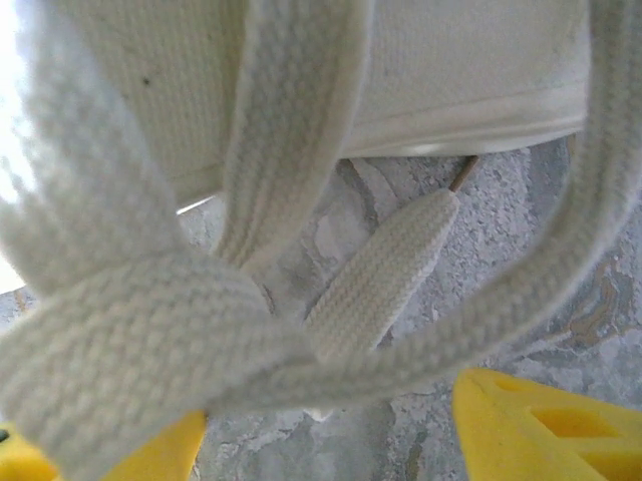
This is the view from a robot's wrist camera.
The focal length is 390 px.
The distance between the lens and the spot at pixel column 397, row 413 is 10.7 centimeters.
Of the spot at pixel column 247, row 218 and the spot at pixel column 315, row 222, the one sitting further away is the spot at pixel column 315, row 222.
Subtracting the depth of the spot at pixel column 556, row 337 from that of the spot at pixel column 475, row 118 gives -4.9 centimeters.
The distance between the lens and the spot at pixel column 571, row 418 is 7.1 centimeters.
